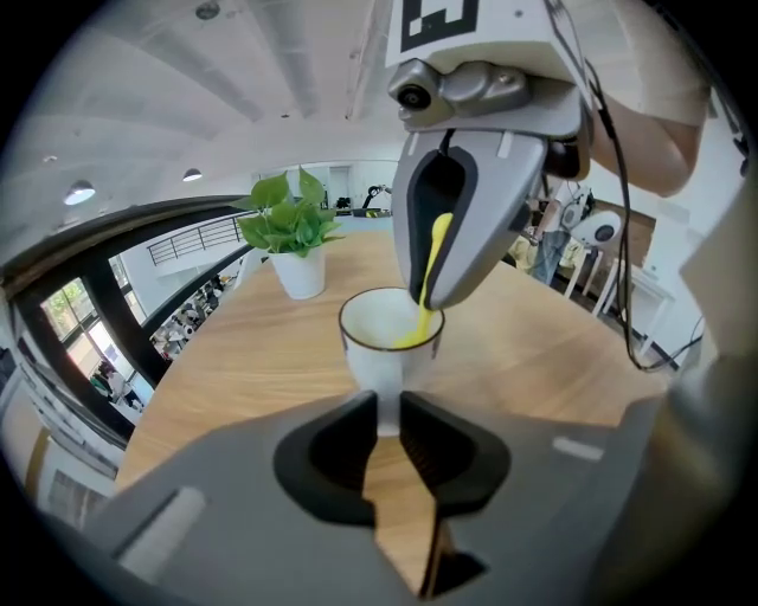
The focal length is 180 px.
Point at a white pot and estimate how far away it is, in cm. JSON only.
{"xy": [301, 276], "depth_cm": 30.5}
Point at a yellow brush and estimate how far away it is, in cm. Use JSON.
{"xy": [415, 337], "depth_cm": 13.0}
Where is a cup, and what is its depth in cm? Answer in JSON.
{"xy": [374, 318], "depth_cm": 15.4}
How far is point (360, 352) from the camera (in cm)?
11.7
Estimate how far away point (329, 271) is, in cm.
45.6
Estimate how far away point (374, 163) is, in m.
4.523
